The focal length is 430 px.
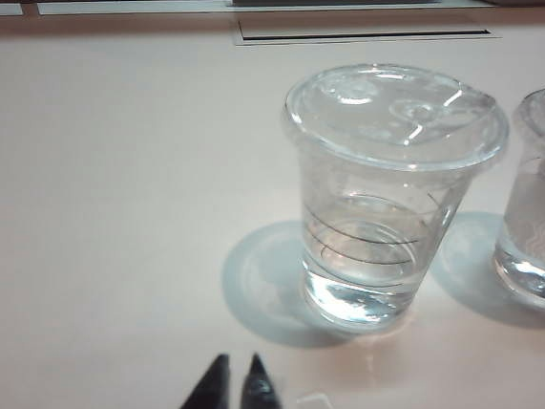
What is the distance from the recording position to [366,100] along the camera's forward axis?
19.8 cm

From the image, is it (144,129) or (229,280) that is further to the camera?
(144,129)

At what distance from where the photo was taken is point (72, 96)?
0.47 meters

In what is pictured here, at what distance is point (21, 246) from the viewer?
0.979 feet

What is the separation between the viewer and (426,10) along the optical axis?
0.75 meters

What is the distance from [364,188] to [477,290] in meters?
0.15

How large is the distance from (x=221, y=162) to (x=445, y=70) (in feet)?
1.12

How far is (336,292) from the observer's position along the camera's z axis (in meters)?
0.23

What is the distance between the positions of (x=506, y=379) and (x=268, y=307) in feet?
0.43

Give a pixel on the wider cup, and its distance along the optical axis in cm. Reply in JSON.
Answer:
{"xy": [388, 198], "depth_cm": 17.6}

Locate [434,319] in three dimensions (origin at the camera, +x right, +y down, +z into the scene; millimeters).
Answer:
(95, 68, 254)

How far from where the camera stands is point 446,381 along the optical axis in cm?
22.5

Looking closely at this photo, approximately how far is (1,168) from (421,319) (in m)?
0.35

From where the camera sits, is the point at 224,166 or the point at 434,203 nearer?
the point at 434,203

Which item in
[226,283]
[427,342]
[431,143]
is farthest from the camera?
[226,283]

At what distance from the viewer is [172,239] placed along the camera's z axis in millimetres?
305

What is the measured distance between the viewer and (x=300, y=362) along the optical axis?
23.3 centimetres

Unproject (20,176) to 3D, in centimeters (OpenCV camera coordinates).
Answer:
(-20.6, -2.3, 36.1)
